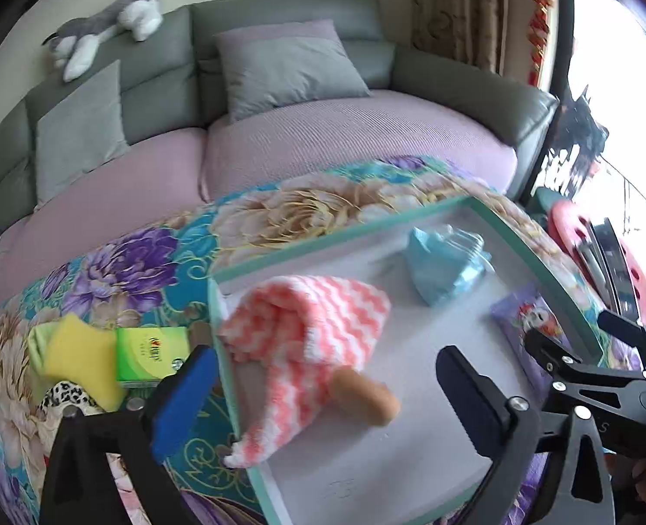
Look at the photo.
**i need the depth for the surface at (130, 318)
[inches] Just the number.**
8.6

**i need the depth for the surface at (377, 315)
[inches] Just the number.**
7.6

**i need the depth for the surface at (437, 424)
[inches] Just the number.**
5.8

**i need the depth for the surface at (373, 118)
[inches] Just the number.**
20.8

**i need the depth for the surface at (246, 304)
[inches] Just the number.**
7.4

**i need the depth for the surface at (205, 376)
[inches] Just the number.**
3.7

